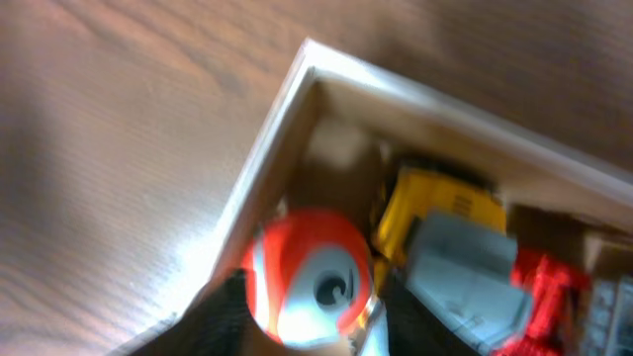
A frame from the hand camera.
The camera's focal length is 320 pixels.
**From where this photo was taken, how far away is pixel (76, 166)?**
20 cm

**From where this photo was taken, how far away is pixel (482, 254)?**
12 cm

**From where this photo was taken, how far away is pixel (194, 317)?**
7 cm

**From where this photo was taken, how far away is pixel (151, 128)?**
20 cm

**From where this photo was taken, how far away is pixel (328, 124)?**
19 cm

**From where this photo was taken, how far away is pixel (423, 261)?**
12 cm

